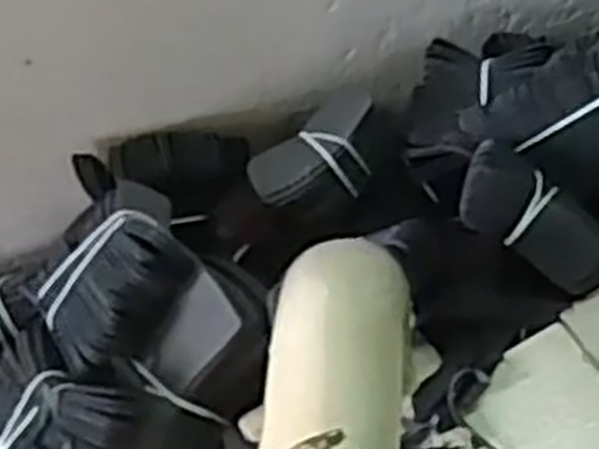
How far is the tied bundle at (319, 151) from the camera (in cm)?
51.8
